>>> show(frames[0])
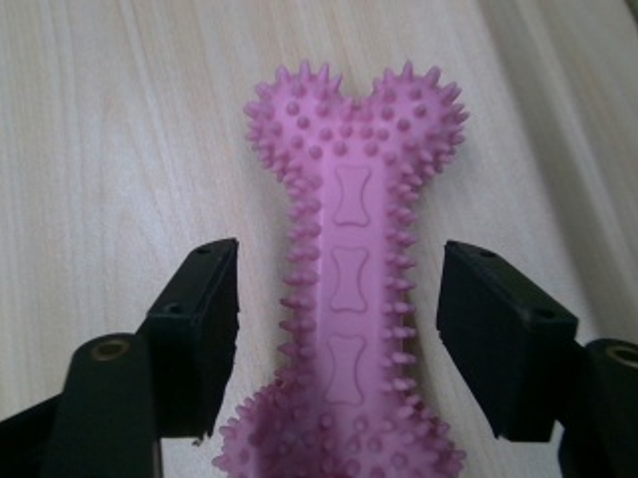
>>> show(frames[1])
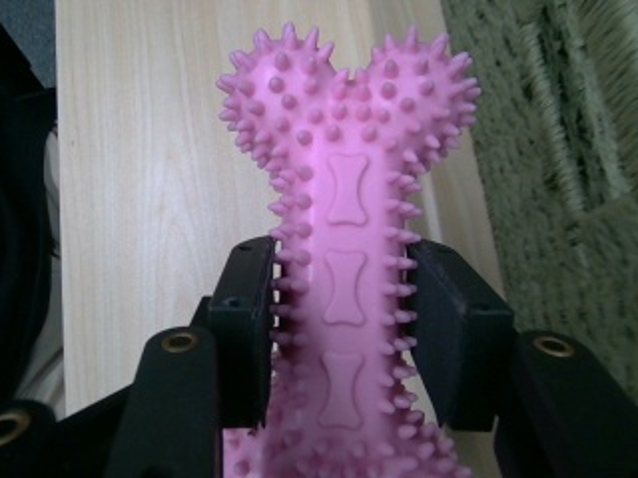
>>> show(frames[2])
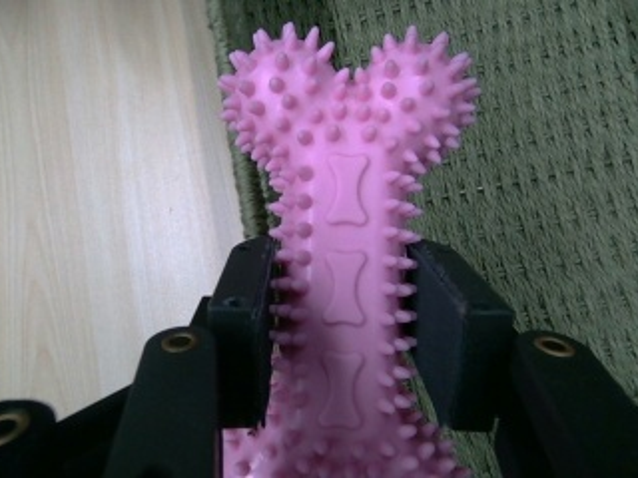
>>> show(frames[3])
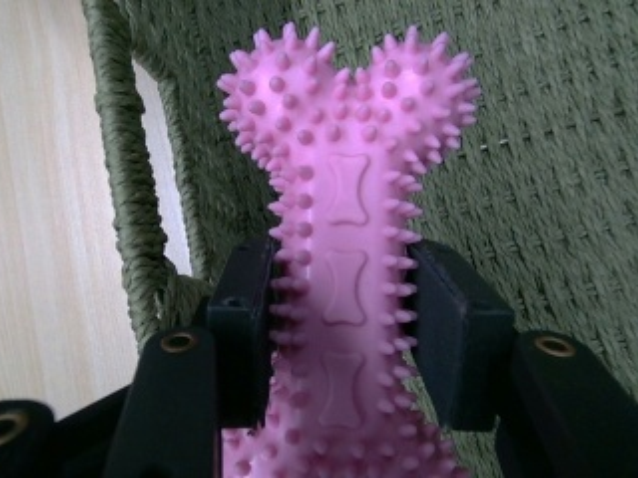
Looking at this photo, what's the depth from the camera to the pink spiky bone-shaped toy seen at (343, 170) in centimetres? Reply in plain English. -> I'd estimate 8.3 cm.
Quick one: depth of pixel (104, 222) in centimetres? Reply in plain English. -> The camera is 24.7 cm from pixel (104, 222).
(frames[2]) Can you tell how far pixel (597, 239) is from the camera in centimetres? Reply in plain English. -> Approximately 25.2 cm.
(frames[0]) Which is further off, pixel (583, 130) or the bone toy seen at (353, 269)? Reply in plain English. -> The more distant is pixel (583, 130).
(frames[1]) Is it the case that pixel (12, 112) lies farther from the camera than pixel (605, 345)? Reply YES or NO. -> YES
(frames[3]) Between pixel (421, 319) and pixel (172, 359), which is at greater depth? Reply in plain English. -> My answer is pixel (421, 319).
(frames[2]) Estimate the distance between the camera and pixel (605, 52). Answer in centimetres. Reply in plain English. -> The camera is 26.9 cm from pixel (605, 52).
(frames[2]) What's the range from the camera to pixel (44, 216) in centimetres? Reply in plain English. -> 28.8 cm.
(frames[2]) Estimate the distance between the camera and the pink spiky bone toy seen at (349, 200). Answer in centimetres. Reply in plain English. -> Close to 8.1 cm.
